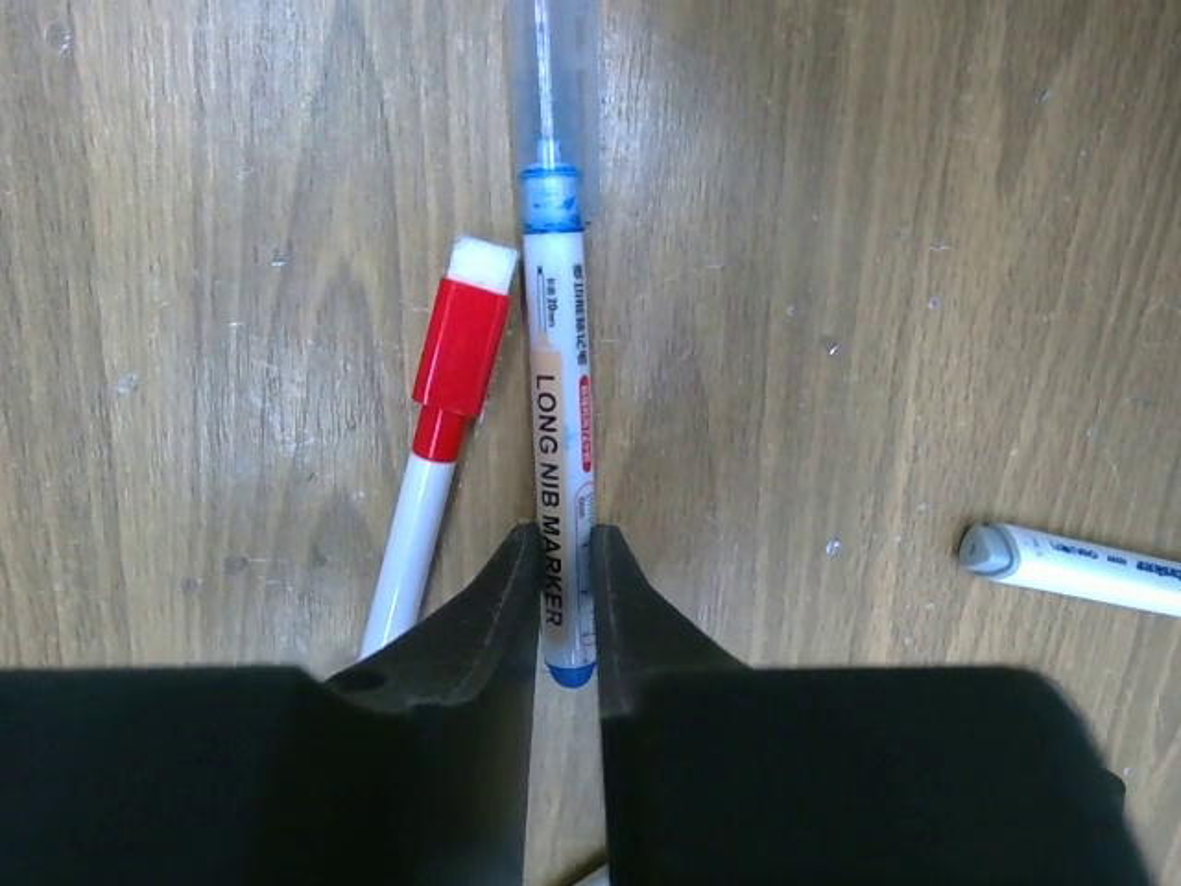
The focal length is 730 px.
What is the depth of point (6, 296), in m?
0.129
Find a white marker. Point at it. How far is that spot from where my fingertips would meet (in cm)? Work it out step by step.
Where the fingertips would meet: pixel (565, 543), depth ~ 14.9 cm
White marker: pixel (1010, 554), depth ~ 15.6 cm
Ahead = object depth - fingertip depth = 15.6 - 14.9 = 0.7 cm
Right of the fingertips ~ 9.6 cm
Down from the fingertips ~ 0.4 cm
Total distance = sqrt(ahead**2 + right**2 + down**2) = sqrt(0.7**2 + 9.6**2 + 0.4**2) = 9.6 cm
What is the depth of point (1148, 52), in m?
0.143
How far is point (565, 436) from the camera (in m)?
0.135
